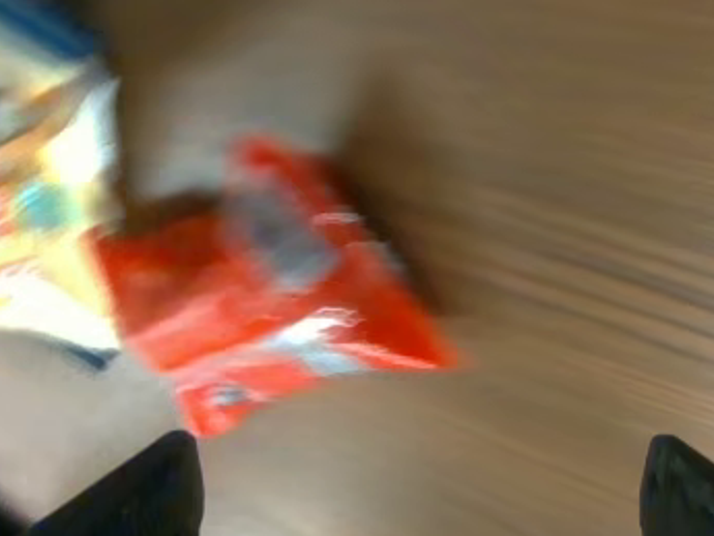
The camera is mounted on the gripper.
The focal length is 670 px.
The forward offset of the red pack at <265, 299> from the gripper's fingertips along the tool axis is 5.1 in.
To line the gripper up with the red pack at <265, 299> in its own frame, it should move 2.1 in to the left and 2.0 in down.
